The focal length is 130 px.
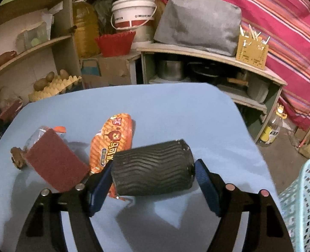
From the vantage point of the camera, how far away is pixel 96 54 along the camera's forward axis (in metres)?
0.72

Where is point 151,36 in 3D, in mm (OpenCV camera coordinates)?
(-21, -596, 735)

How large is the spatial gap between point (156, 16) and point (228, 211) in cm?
99.1

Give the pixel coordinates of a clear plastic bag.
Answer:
(34, 135)

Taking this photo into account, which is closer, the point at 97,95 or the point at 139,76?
the point at 97,95

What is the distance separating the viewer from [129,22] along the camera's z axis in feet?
2.02

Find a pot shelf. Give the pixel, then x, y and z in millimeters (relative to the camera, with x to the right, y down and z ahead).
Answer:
(207, 70), at (280, -294, 620)

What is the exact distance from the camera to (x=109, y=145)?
7.71 inches

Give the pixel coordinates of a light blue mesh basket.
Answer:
(303, 199)

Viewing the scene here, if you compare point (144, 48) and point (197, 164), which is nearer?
point (197, 164)

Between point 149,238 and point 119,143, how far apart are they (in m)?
0.14

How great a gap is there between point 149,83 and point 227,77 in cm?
44.8

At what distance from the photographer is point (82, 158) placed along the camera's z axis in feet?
0.60

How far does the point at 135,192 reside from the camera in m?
0.11

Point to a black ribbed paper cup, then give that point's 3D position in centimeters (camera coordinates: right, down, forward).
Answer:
(153, 168), at (-0.1, 3.6, 10.7)

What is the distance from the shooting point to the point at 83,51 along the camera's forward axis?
631 mm

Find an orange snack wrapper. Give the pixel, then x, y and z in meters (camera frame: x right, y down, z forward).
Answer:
[111, 141], at (-0.068, 0.024, 0.199)

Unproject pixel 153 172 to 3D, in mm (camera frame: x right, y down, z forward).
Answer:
(-1, 39, 106)

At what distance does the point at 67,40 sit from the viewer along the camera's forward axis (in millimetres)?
493

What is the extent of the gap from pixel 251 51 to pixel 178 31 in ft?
1.35

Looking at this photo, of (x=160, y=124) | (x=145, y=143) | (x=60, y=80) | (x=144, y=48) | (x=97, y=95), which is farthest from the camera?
(x=60, y=80)

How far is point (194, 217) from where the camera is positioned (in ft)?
0.40
